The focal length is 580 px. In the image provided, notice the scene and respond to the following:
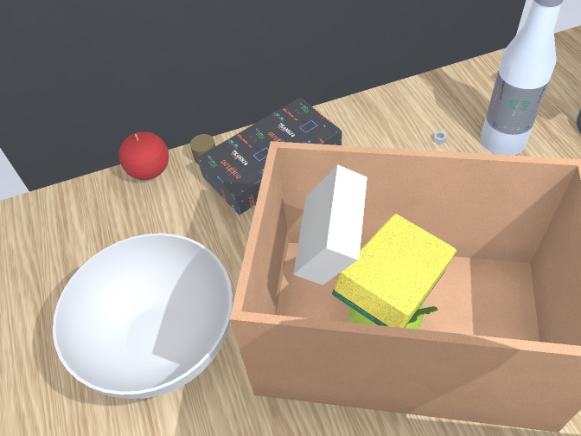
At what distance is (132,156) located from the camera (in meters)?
0.746

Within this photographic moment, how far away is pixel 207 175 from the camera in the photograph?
0.761 m

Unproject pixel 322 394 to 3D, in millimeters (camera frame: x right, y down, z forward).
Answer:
(31, 173, 568)

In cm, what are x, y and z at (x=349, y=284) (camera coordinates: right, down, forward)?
(5.3, 5.9, 51.4)

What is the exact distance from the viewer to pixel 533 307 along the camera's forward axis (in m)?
0.636

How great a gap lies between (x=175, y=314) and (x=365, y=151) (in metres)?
0.285

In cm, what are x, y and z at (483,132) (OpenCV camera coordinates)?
(26.0, -11.5, 77.9)

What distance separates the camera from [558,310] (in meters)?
0.561

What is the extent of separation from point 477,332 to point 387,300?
0.178 meters

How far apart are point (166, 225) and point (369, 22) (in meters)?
0.702

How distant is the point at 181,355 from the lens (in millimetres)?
628

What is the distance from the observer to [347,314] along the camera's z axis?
2.117 feet

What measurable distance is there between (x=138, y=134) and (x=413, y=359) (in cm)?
47.4

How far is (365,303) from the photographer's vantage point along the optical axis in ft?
1.689

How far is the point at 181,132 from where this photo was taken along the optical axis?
1.250m

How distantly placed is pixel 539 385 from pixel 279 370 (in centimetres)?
22.4

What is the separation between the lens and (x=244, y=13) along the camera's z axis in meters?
1.086

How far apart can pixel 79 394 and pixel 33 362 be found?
7.1 cm

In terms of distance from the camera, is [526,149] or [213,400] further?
[526,149]
